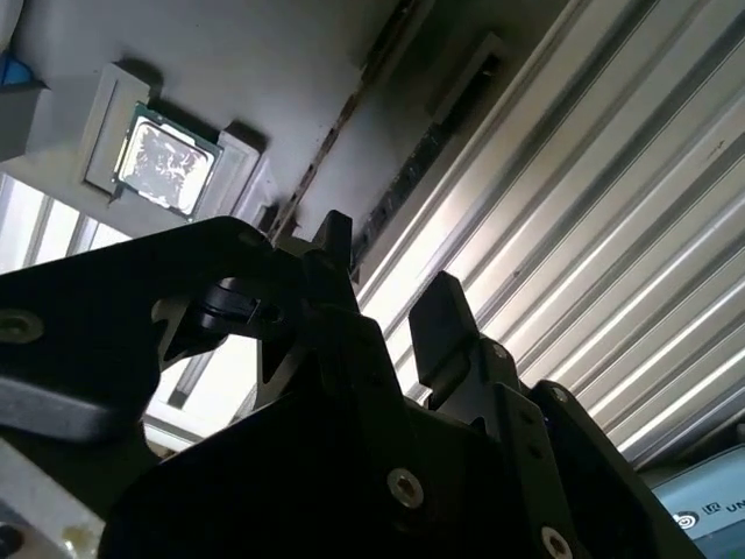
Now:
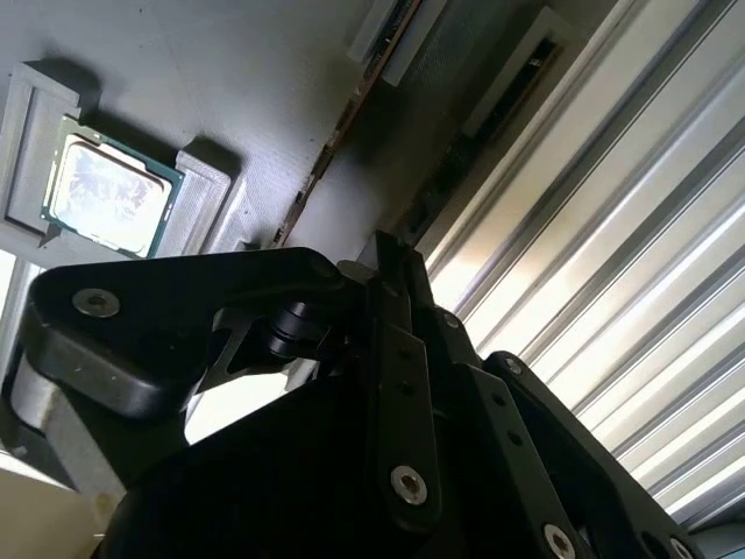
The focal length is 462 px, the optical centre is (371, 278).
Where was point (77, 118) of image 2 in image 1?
[146, 104]
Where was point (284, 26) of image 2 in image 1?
[303, 40]
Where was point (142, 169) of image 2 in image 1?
[192, 144]
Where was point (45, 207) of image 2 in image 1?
[116, 173]
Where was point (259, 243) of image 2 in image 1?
[276, 206]
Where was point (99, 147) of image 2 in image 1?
[161, 126]
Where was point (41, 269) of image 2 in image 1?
[101, 225]
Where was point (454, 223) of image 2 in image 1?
[429, 193]
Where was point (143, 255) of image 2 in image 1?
[187, 213]
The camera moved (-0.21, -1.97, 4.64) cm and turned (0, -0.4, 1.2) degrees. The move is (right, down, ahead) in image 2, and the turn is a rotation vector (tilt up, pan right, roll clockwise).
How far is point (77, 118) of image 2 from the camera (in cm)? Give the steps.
Match in image 1: (146, 104)
Lens distortion: small
Corrected for the turn = (146, 104) rotated by (0, 0.4, -1.2) degrees = (146, 109)
Shift in x = 146 - 77 = 69 px
Pixels from centre = 146 - 371 = -225 px
Depth = (focal length · move right - pixels from centre · move ahead) / shift = (462 · (-0.21) - (-225) · 4.64) / 69 = (-97.02 - (-1044)) / 69 = 946.98 / 69 = 13.7 cm
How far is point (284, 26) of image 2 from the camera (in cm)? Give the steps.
Match in image 1: (303, 40)
Lens distortion: small
Corrected for the turn = (303, 40) rotated by (0, 0.4, -1.2) degrees = (301, 42)
Shift in x = 301 - 284 = 17 px
Pixels from centre = 301 - 371 = -70 px
Depth = (focal length · move right - pixels from centre · move ahead) / shift = (462 · (-0.21) - (-70) · 4.64) / 17 = (-97.02 - (-324.8)) / 17 = 227.78 / 17 = 13.4 cm
